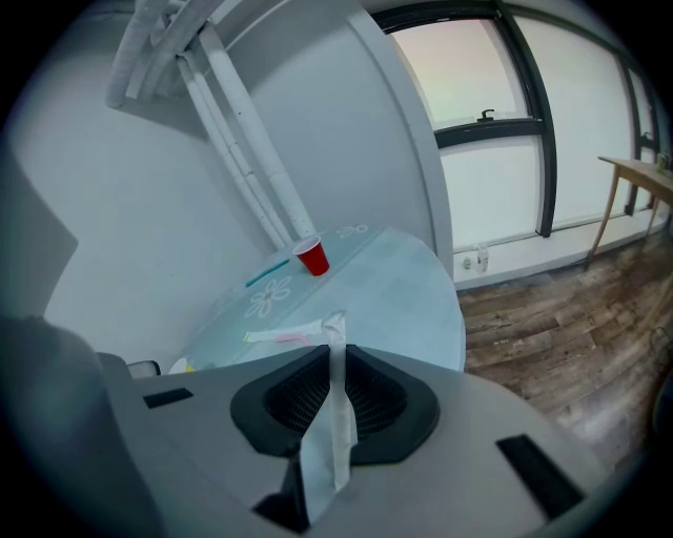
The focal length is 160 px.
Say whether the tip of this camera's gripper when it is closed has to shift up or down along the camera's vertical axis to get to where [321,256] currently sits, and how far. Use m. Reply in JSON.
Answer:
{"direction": "up", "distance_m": 0.077}

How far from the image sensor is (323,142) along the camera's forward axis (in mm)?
612

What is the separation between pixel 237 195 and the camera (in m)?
0.820

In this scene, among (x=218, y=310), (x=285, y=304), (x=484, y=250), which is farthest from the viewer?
(x=484, y=250)

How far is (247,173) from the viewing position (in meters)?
0.581

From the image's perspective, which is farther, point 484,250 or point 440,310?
point 484,250

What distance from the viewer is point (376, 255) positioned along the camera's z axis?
0.343m

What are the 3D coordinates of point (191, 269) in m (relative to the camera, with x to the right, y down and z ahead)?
(-0.701, 0.009, 0.609)

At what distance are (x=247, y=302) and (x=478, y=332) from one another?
108.7 cm

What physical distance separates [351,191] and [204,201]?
81.1 cm

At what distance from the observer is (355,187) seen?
0.714 m

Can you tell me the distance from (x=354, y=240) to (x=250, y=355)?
384mm

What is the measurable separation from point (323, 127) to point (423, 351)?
844 millimetres

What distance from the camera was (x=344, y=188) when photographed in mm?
728

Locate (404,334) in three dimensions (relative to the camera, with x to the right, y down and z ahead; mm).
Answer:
(82, 82, 178)

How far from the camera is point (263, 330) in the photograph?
298mm

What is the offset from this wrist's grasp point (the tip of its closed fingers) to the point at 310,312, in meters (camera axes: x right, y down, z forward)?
(-0.042, 0.030, 0.179)

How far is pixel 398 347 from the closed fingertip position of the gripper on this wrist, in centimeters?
10.8

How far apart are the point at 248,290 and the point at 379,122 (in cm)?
83.9

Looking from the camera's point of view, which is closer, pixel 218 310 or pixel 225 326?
pixel 225 326

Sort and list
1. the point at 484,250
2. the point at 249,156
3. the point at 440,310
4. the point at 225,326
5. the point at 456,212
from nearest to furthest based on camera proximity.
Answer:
the point at 440,310 < the point at 225,326 < the point at 249,156 < the point at 484,250 < the point at 456,212

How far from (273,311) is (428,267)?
0.326 m

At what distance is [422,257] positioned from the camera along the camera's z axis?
0.897ft

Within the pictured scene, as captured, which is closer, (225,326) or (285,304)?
(285,304)

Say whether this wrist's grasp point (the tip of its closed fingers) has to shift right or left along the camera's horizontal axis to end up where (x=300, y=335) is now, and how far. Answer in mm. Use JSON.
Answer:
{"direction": "left", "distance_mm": 54}

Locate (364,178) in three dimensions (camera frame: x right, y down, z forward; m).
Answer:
(0.125, -0.417, 0.679)

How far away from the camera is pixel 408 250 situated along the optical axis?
0.309 metres
